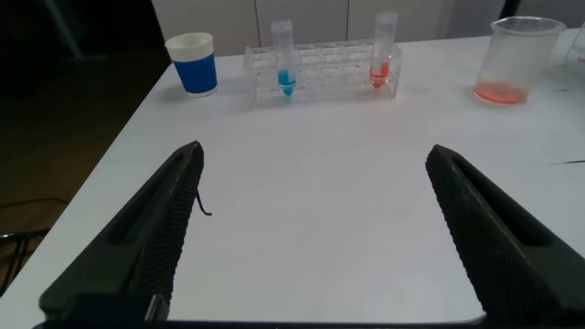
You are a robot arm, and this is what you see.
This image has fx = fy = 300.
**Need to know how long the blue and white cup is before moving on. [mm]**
About 105 millimeters

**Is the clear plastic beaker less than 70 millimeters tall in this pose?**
No

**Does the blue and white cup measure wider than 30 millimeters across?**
Yes

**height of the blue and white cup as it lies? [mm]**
About 90 millimeters

